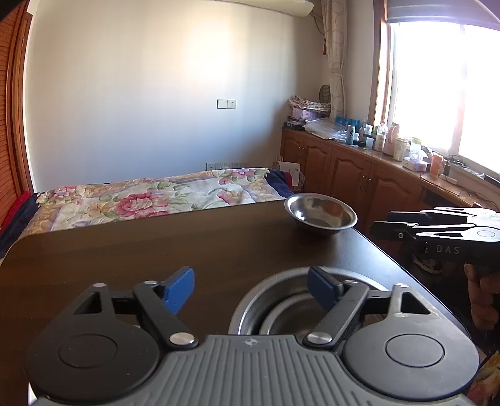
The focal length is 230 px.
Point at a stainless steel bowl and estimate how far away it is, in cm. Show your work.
Pixel: (323, 215)
Opposite edges: (284, 204), (356, 222)
Size in the image = sqrt((356 - 284)^2 + (222 - 204)^2) = 74 px
Actual size ≈ 13.1 cm
Depth = focal length * actual size / size in the image = 230 * 13.1 / 74 = 40.7 cm
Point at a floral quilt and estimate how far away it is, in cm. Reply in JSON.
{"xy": [72, 206], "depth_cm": 90.1}
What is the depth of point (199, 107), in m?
1.834
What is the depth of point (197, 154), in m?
2.030
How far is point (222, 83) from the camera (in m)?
1.802
